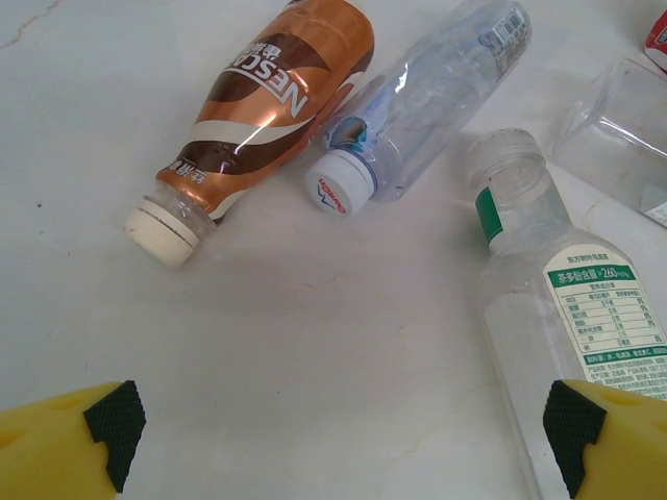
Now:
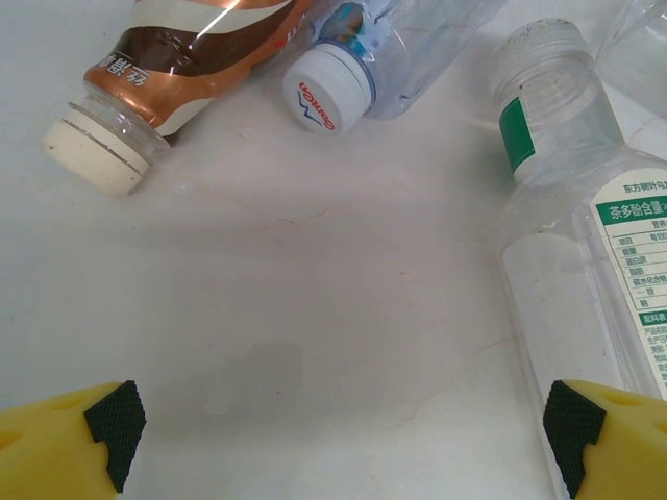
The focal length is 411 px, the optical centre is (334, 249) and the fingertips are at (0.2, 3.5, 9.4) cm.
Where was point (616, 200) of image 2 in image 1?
[562, 268]
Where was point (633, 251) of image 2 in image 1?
[576, 307]
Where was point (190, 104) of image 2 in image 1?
[234, 194]
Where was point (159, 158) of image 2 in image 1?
[206, 234]
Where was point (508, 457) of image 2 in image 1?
[495, 484]
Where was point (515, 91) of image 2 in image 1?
[486, 181]
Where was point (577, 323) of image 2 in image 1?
[541, 365]
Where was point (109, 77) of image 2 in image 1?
[177, 177]
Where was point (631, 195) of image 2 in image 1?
[573, 264]
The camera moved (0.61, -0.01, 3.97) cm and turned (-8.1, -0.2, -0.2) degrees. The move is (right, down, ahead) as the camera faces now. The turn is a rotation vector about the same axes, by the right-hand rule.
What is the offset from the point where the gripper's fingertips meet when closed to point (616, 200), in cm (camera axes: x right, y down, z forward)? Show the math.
Match in image 1: (562, 268)
Lens distortion: small
With the camera's turn undone = (562, 268) rotated by (8.1, 0.2, 0.2) degrees = (565, 211)
Shift in x = 565 − 616 = -51 px
Pixels from centre = 565 − 334 = 231 px
Depth = (focal length × move right − pixels from centre × move ahead) / shift = (411 × 0.61 − 231 × 3.97) / (-51) = (250.71 − 917.07) / (-51) = -666.36 / (-51) = 13.1 cm
Right of the camera = (x − centre x) × depth / focal length = (616 − 334) × 13.1 / 411 = 9.0 cm
Down from the camera = (y − centre y) × depth / focal length = (200 − 249) × 13.1 / 411 = -1.6 cm
Offset = (right, down, depth) − fingertips = (9.0, -1.6, 13.1) − (0.2, 3.5, 9.4) = (8.8, -5.1, 3.7) cm
Between the fingers? no
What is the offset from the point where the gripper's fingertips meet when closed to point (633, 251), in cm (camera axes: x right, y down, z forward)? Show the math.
Match in image 1: (576, 307)
Lens distortion: small
With the camera's turn undone = (576, 307) rotated by (8.1, 0.2, 0.2) degrees = (575, 249)
Shift in x = 575 − 633 = -58 px
Pixels from centre = 575 − 334 = 241 px
Depth = (focal length × move right − pixels from centre × move ahead) / shift = (411 × 0.61 − 241 × 3.97) / (-58) = (250.71 − 956.77) / (-58) = -706.06 / (-58) = 12.2 cm
Right of the camera = (x − centre x) × depth / focal length = (633 − 334) × 12.2 / 411 = 8.9 cm
Down from the camera = (y − centre y) × depth / focal length = (251 − 249) × 12.2 / 411 = 0.1 cm
Offset = (right, down, depth) − fingertips = (8.9, 0.1, 12.2) − (0.2, 3.5, 9.4) = (8.7, -3.4, 2.8) cm
Between the fingers? no
